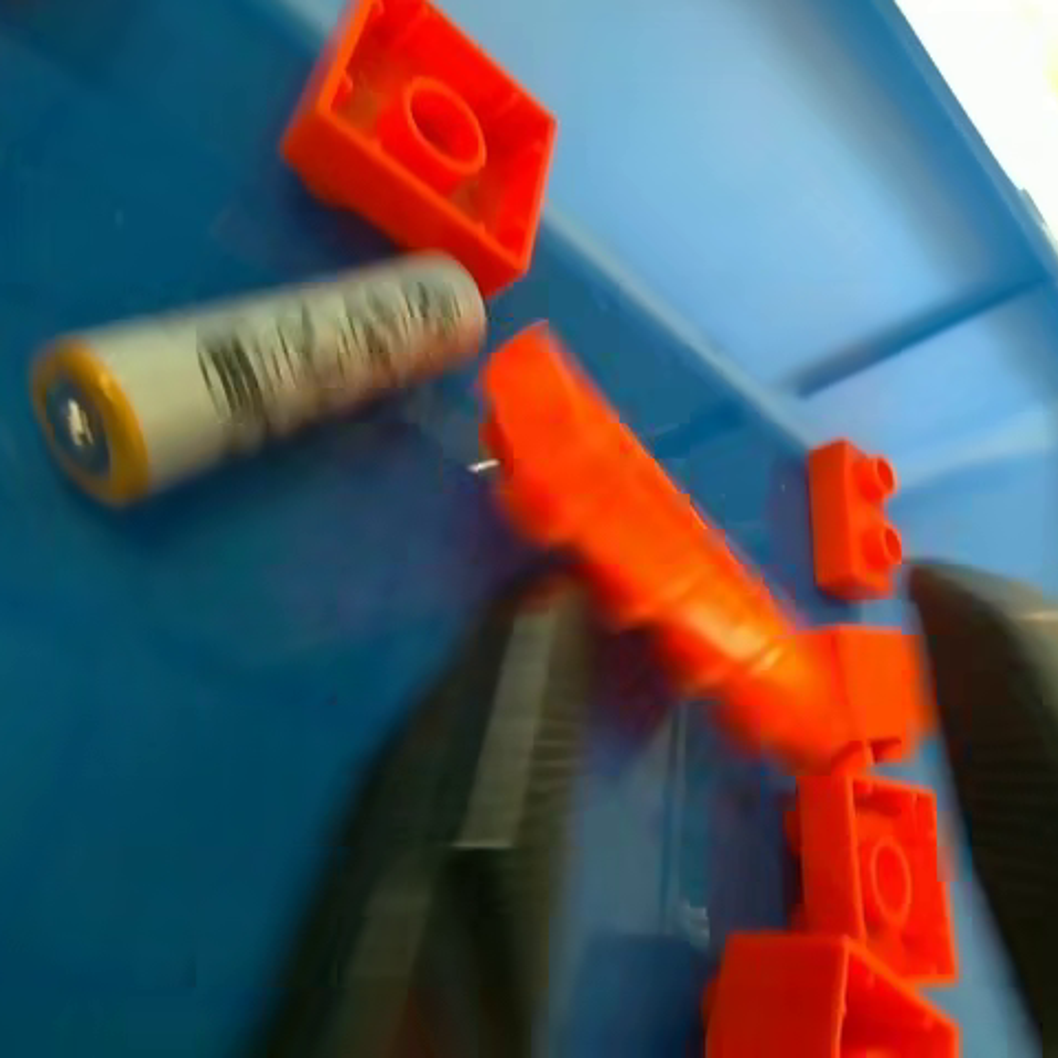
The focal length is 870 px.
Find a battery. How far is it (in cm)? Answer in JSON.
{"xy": [146, 402], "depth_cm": 8.0}
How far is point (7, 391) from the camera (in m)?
0.082
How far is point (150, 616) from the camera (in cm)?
8.4
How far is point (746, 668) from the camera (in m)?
0.116
